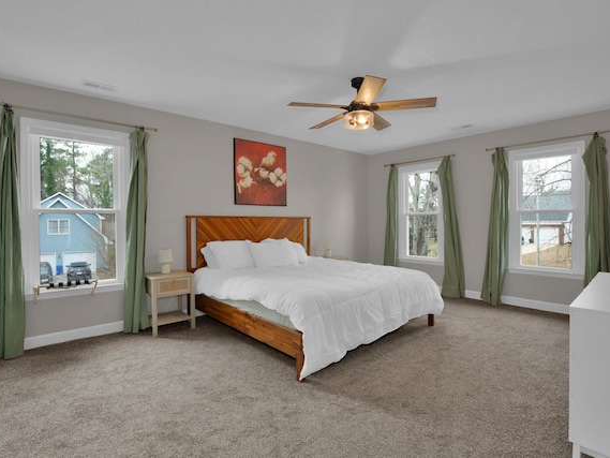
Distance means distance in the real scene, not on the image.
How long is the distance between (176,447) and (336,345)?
131 centimetres

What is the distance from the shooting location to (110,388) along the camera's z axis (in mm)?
2418

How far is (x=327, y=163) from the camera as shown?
5949 millimetres

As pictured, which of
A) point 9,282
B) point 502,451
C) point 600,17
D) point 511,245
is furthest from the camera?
point 511,245

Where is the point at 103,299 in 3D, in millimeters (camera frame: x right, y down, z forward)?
(-2218, 778, 3614)

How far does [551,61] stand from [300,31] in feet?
7.12

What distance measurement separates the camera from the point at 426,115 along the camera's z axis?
4.23 m

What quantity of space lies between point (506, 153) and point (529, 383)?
346 centimetres

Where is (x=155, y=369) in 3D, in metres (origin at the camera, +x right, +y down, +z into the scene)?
(-1.24, 1.17, 2.75)

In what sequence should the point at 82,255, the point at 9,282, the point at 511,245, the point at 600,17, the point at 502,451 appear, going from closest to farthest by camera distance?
the point at 502,451
the point at 600,17
the point at 9,282
the point at 82,255
the point at 511,245

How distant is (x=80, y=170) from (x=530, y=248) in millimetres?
5856

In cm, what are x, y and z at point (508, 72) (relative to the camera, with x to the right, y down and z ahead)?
(184, -142, 306)

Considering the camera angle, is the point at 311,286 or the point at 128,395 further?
the point at 311,286

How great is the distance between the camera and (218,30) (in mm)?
2353

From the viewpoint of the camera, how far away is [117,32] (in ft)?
7.72

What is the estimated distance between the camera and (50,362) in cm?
286

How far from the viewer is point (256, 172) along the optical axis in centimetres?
492

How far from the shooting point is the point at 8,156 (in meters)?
2.98

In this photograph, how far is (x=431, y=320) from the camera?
154 inches

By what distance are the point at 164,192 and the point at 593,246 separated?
5.21 metres

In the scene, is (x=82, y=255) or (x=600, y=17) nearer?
(x=600, y=17)

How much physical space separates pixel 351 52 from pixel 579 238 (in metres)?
3.92
